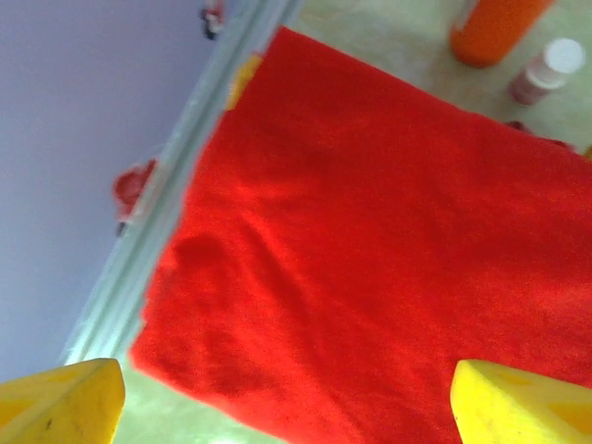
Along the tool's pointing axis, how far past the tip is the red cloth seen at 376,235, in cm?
9.4cm
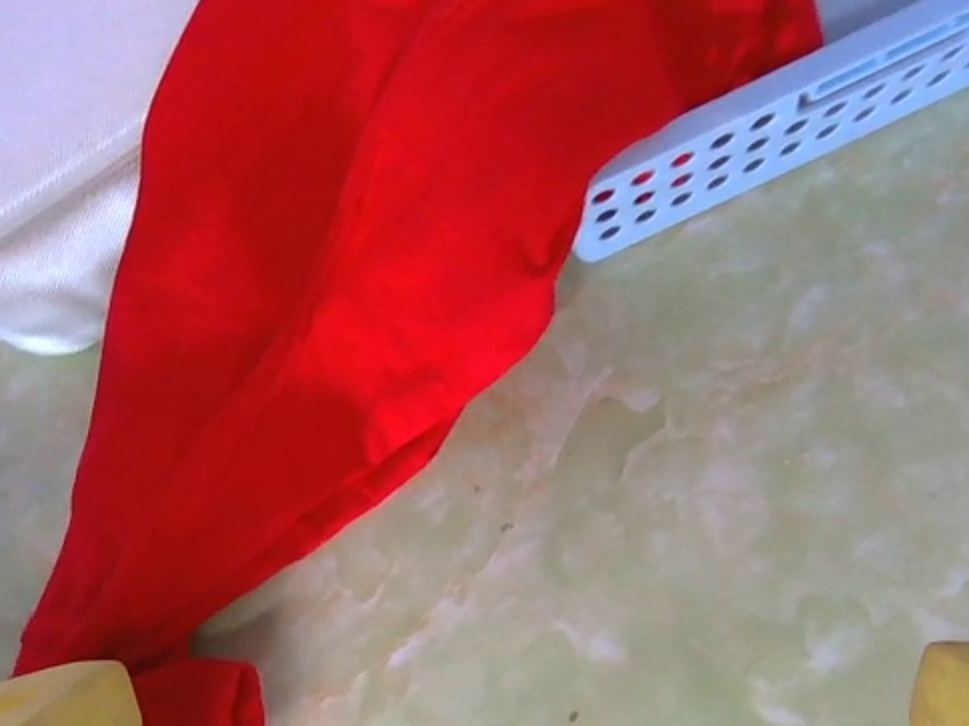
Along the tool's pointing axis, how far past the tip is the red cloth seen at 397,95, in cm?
18.5cm
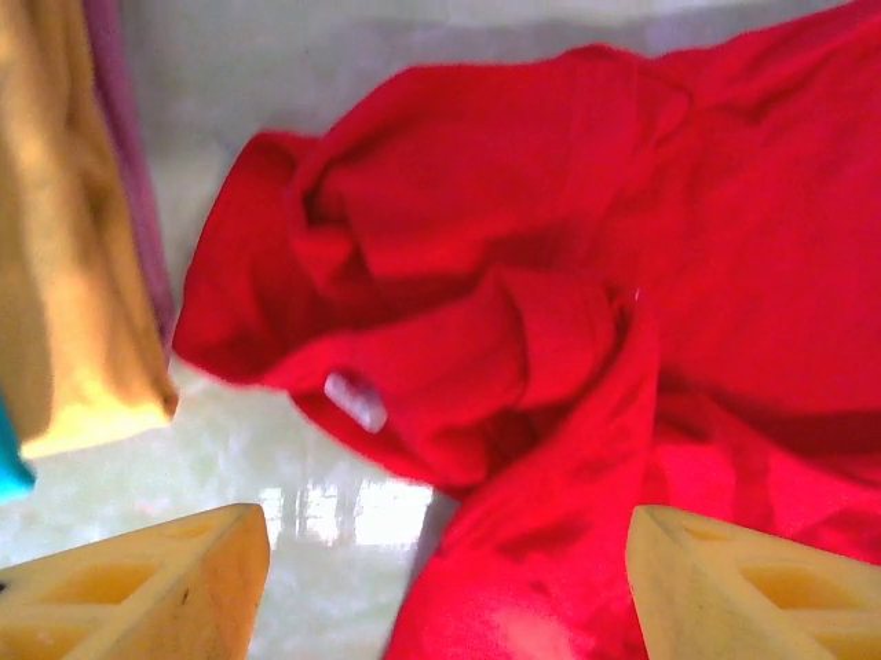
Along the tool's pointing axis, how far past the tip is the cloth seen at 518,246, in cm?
10.4cm
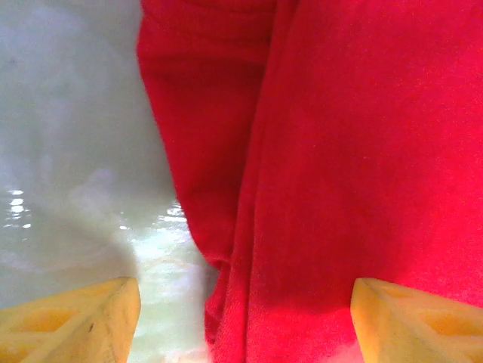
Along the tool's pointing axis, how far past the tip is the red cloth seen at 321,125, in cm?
1.6cm
